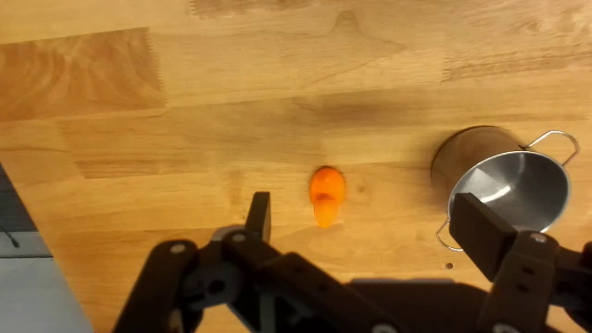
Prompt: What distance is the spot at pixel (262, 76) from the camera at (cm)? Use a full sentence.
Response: The z-distance from the camera to the spot at pixel (262, 76) is 32.1cm.

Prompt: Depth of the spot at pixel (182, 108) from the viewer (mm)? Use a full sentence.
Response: The z-distance from the camera to the spot at pixel (182, 108) is 344mm.

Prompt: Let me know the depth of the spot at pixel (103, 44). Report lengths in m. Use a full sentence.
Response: In camera coordinates, the spot at pixel (103, 44) has a depth of 0.323m.

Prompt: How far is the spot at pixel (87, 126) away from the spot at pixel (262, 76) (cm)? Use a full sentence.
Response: From the spot at pixel (87, 126) to the spot at pixel (262, 76) it is 20.2cm.

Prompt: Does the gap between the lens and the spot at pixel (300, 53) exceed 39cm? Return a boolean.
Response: false

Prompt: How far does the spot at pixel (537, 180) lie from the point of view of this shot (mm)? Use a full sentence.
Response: The estimated depth of the spot at pixel (537, 180) from the camera is 325mm.

